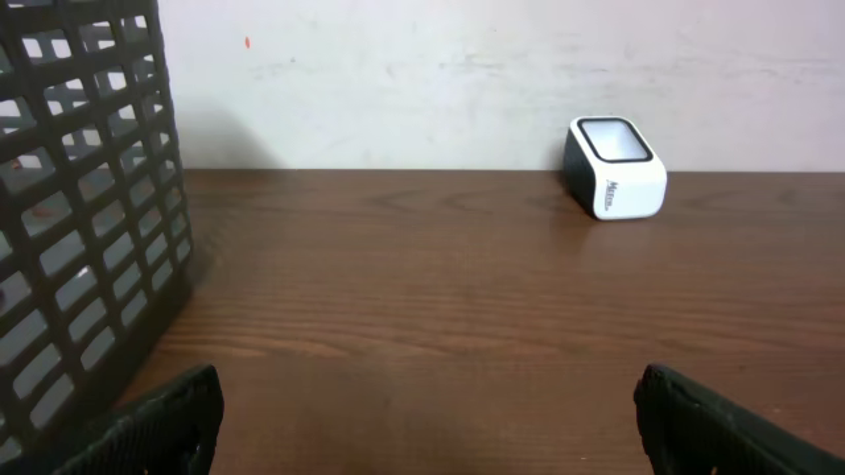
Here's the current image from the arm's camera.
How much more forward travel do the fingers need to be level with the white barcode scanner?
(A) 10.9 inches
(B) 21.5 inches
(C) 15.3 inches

C

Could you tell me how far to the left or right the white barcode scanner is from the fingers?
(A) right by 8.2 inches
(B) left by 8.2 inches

A

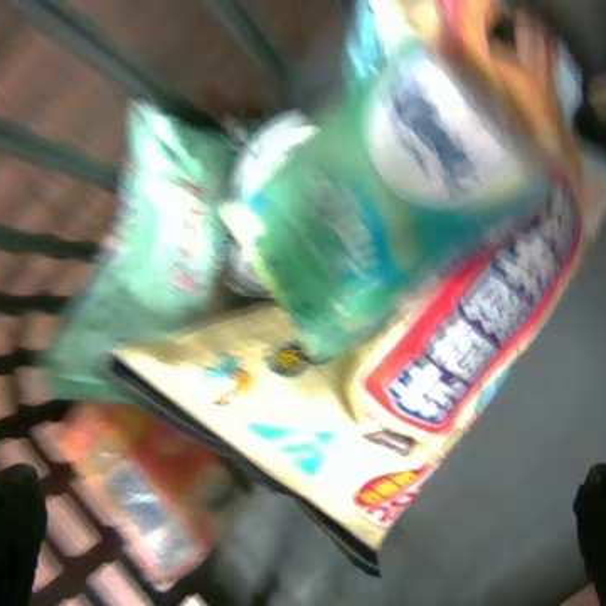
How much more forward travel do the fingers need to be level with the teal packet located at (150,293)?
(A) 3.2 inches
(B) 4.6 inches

B

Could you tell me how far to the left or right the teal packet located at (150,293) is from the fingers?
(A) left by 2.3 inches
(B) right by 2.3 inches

A

